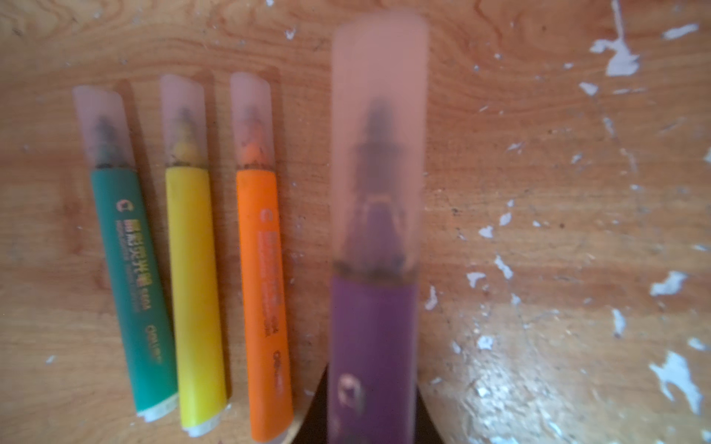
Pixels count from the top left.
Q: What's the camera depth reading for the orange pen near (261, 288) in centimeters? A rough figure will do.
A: 9 cm
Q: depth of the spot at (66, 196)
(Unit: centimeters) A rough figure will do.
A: 12 cm
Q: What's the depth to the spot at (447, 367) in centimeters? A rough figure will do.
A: 10 cm
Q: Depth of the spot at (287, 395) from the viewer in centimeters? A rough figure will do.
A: 10 cm
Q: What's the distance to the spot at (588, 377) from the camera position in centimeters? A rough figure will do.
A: 9 cm
